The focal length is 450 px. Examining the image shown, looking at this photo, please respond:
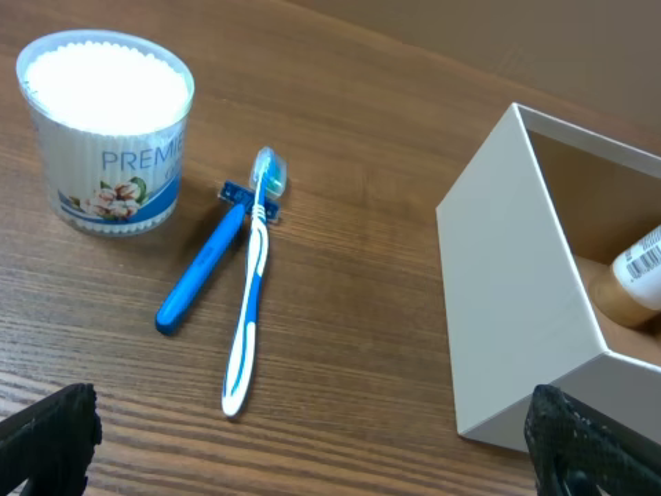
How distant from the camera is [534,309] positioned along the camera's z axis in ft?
0.700

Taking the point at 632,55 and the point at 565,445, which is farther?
the point at 632,55

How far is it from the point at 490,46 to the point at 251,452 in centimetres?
57.1

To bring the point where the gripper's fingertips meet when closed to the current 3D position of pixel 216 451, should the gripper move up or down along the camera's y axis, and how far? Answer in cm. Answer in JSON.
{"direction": "down", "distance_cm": 5.9}

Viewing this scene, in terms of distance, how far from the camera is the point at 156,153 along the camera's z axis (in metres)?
0.222

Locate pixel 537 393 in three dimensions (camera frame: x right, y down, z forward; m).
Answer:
(0.043, 0.030, 0.093)

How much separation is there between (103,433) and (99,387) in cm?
2.1

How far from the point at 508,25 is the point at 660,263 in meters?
0.382

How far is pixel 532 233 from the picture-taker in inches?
9.12

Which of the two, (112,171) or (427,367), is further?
(427,367)

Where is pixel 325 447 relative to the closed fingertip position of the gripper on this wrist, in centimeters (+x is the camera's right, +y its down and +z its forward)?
(0.2, 6.4, 12.4)

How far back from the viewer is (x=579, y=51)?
1.906ft

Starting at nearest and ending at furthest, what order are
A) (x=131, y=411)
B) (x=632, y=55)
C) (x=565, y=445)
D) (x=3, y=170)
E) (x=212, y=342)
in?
(x=565, y=445) < (x=131, y=411) < (x=212, y=342) < (x=3, y=170) < (x=632, y=55)

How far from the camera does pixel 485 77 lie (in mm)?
581

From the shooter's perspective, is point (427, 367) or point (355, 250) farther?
point (355, 250)

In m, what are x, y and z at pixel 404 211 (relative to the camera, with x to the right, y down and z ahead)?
(0.058, -0.029, 0.354)

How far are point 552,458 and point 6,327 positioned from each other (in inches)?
8.96

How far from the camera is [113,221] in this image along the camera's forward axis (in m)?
0.244

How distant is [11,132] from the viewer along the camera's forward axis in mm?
277

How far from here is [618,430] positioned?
2.86 inches

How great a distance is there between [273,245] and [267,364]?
0.270 feet

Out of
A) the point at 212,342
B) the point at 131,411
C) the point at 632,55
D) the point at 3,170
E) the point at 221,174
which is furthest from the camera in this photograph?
the point at 632,55

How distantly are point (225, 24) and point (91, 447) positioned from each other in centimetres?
45.8

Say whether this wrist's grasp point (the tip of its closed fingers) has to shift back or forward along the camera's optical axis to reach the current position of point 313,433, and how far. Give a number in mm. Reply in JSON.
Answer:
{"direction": "forward", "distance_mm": 126}

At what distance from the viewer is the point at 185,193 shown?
29.2 cm

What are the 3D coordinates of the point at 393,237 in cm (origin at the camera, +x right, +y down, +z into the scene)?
(4.6, -0.8, 33.1)

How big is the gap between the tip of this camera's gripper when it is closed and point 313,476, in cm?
13.5
